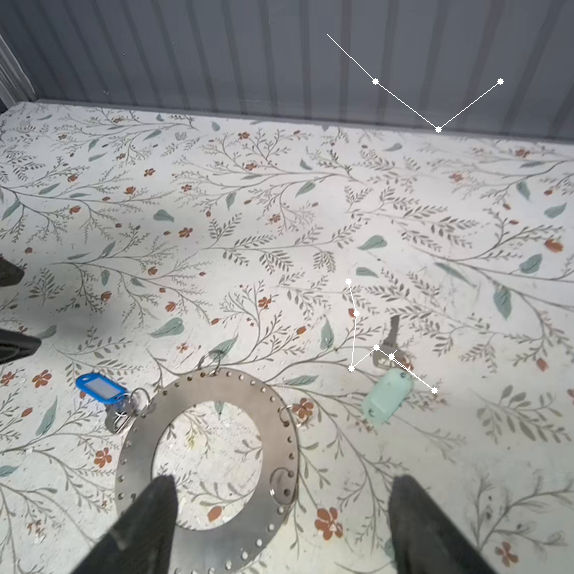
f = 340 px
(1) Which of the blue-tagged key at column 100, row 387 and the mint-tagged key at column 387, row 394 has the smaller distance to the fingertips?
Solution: mint-tagged key
